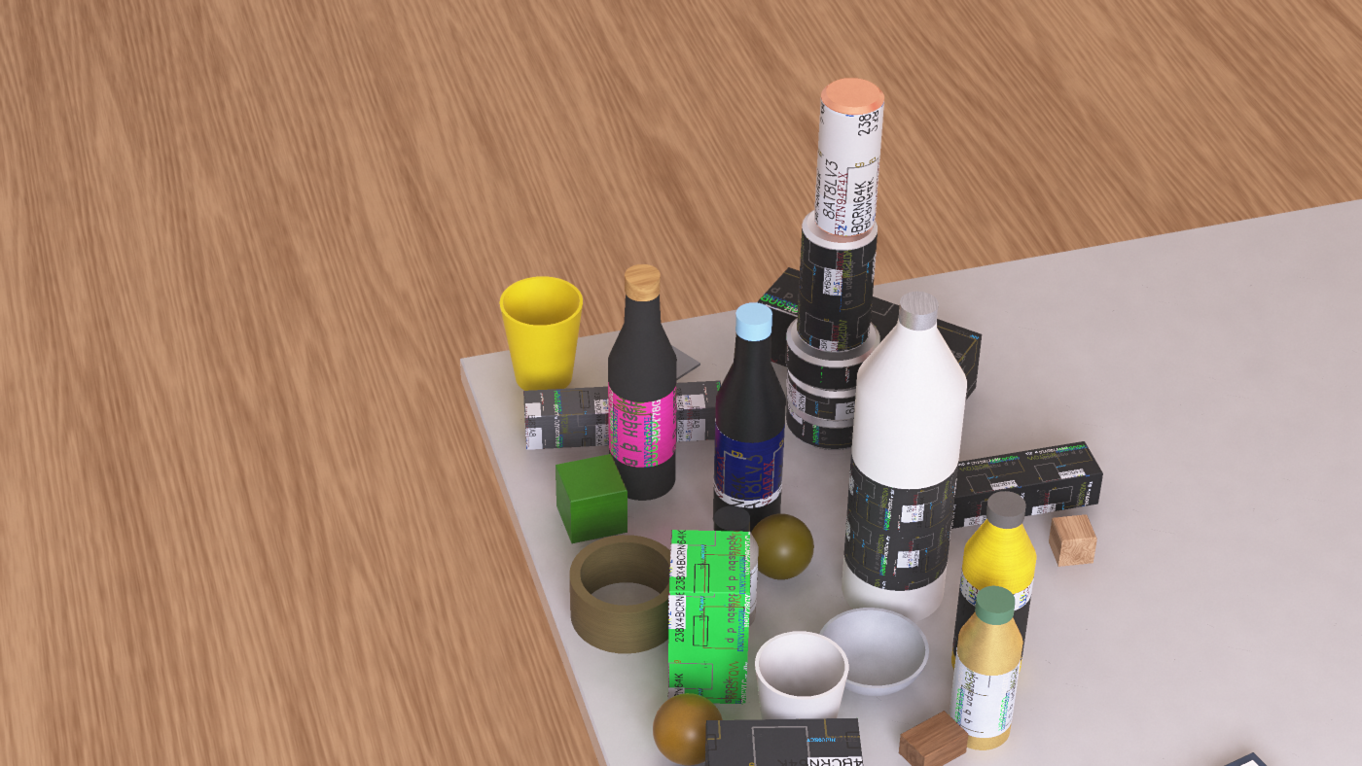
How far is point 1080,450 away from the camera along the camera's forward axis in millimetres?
2161

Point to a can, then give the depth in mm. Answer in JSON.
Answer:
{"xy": [848, 156], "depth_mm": 2028}

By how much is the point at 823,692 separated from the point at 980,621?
14.4cm

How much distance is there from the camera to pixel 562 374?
89.07 inches

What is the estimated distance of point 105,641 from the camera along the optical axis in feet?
10.90

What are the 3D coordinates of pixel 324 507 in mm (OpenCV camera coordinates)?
(-523, 183, 3533)

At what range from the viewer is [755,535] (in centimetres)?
206.2

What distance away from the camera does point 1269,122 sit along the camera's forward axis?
4.34 m

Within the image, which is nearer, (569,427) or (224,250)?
(569,427)

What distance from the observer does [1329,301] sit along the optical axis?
2.40 m

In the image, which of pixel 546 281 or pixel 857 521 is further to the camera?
pixel 546 281

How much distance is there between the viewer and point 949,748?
6.278ft

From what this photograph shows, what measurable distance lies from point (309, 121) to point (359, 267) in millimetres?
455

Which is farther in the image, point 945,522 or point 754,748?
point 945,522

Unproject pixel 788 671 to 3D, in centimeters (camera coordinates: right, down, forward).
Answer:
(8.6, 23.0, 192.0)

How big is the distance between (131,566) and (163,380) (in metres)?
0.41

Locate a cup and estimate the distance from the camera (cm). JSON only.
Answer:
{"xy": [801, 677], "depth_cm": 192.5}

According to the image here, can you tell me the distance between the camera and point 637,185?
4175mm

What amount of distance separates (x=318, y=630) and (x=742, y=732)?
1.59 m
